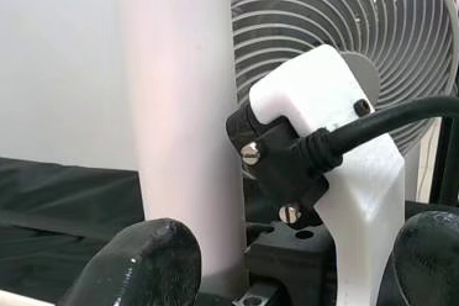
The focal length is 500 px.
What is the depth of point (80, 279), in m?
0.07
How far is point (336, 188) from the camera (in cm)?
13.8
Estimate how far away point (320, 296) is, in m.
0.15
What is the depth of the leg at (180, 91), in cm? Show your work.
Actual size ~ 3.5 cm
Opposite edges: (130, 95), (233, 88)
Size in the image = sqrt((233 - 130)**2 + (95 - 88)**2) = 103 px
Depth = focal length * actual size / size in the image = 500 * 3.5 / 103 = 17.0 cm
